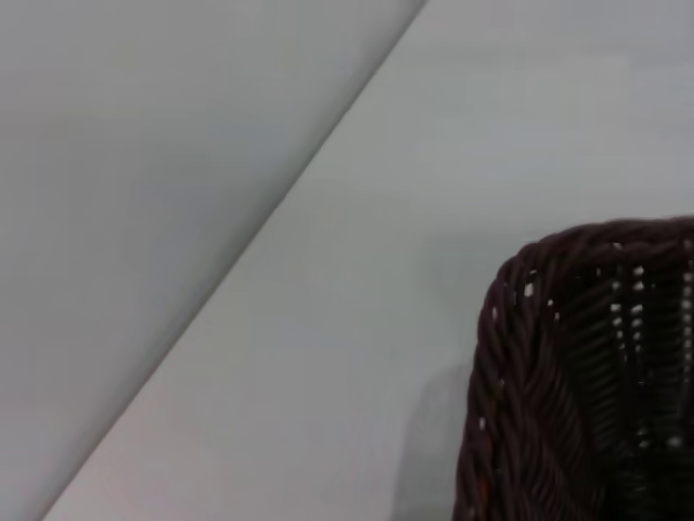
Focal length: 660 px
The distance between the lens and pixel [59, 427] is 31.0 cm.
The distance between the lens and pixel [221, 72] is 32.7 cm.
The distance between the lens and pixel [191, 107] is 31.7 cm.
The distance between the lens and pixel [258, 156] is 37.4 cm.
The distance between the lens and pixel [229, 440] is 30.2 cm.
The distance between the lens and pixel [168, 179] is 31.9 cm.
